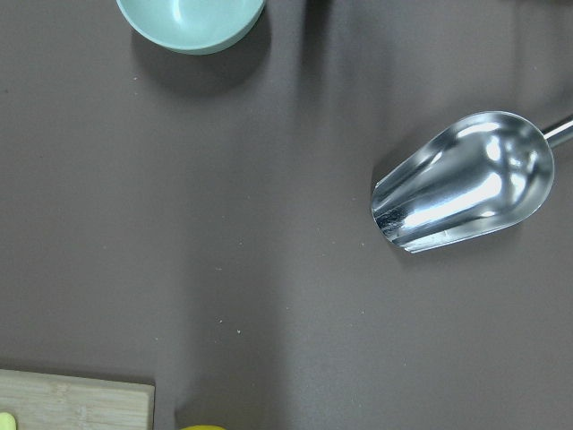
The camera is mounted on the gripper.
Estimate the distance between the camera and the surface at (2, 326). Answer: 40.4 cm
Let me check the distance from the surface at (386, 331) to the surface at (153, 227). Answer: 24.0 cm
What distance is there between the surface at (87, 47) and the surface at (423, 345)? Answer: 42.8 cm
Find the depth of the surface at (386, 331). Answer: 38.1 cm
